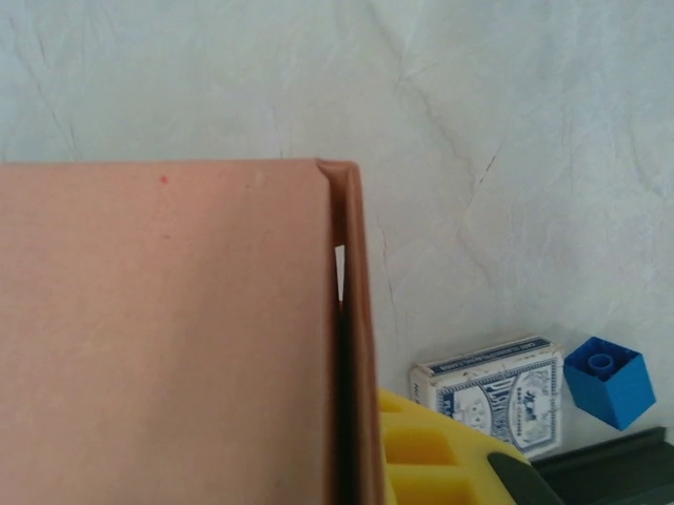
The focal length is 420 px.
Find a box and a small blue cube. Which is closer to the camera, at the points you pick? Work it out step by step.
Box: at (185, 362), depth ≈ 5.4 cm
Small blue cube: at (605, 372), depth ≈ 24.6 cm
Compare the depths: 5.4 < 24.6
Answer: box
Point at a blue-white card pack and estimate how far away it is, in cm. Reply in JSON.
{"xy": [501, 389], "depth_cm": 22.6}
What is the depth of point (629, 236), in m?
0.27
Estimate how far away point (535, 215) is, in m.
0.24
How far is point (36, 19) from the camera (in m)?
0.15
